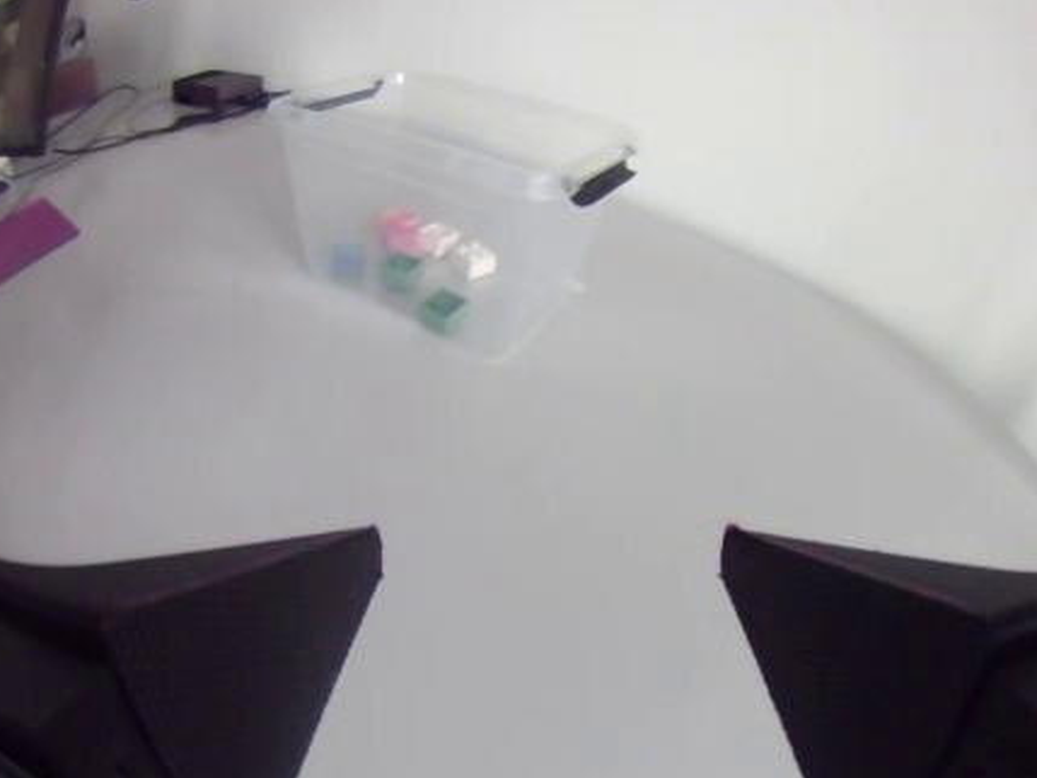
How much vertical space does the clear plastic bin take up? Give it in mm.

roughly 177mm

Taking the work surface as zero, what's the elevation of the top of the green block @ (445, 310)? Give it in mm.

roughly 44mm

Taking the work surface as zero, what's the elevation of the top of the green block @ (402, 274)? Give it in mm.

roughly 63mm

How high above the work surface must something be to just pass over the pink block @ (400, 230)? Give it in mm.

roughly 106mm

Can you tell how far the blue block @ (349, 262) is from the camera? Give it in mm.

roughly 453mm

